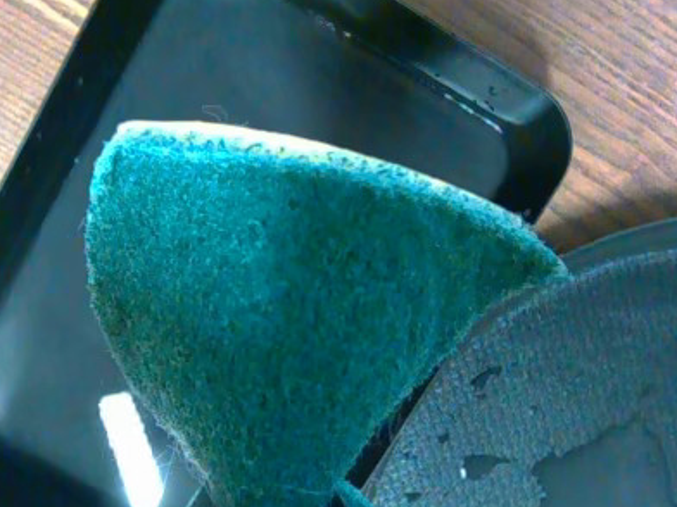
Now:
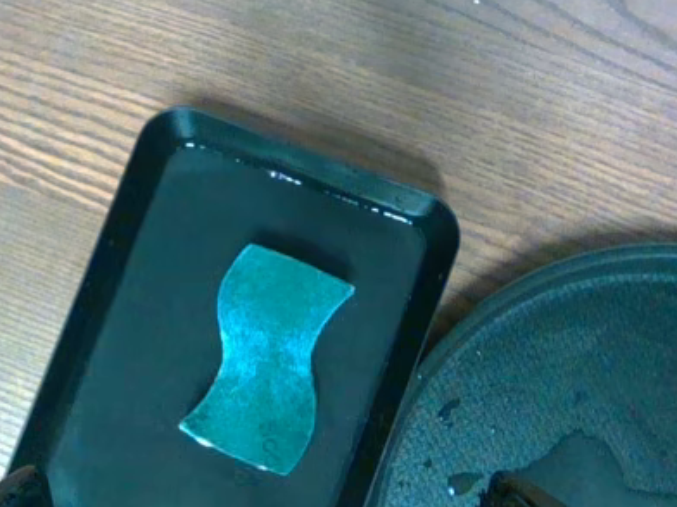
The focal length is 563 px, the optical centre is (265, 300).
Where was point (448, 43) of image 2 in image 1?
out of view
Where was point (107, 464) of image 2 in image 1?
[47, 374]
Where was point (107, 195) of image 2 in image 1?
[81, 10]
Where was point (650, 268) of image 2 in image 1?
out of view
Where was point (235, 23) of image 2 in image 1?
out of view
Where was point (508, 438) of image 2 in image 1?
[548, 424]
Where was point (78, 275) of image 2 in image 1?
[30, 119]
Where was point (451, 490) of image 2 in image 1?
[464, 472]
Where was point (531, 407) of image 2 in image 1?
[584, 393]
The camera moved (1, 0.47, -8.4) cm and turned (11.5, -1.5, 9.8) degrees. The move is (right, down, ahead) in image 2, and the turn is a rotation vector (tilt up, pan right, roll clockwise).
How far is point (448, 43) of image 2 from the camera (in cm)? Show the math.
In image 1: out of view, so can't triangulate
Depth ≈ 35.7 cm
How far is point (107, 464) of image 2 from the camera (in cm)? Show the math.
In image 1: (47, 374)
Lens distortion: small
With the camera's turn undone = (47, 374) rotated by (-11.5, 1.5, -9.8) degrees = (79, 529)
Parallax in y = 529 − 464 = 65 px
Pixels from centre = 529 − 300 = 229 px
Depth = (focal length × move down − pixels from centre × move ahead) / parallax = (563 × 0.47 − 229 × (-8.4)) / 65 = (264.61 − (-1923.6)) / 65 = 2188.21 / 65 = 33.7 cm
